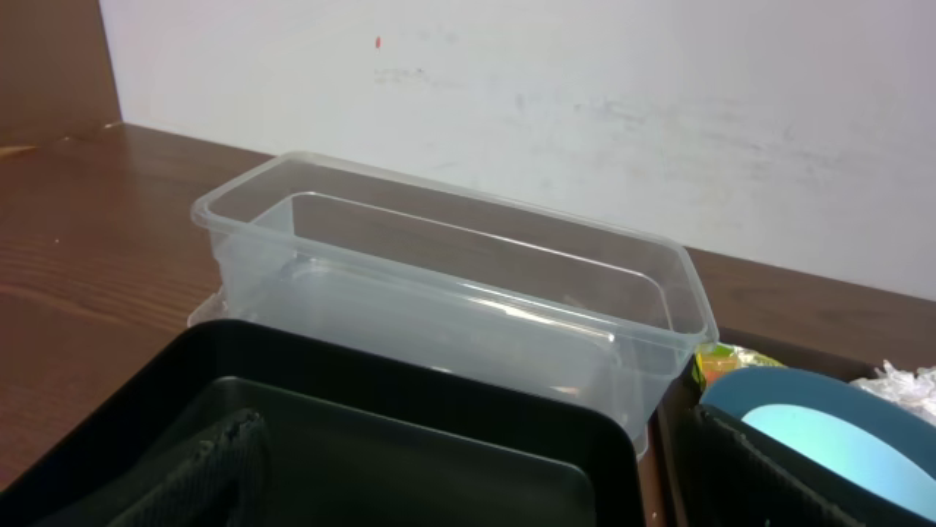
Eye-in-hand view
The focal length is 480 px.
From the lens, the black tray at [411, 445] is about 284 millimetres away.
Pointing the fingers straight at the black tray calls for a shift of 35 millimetres to the left and 150 millimetres down.
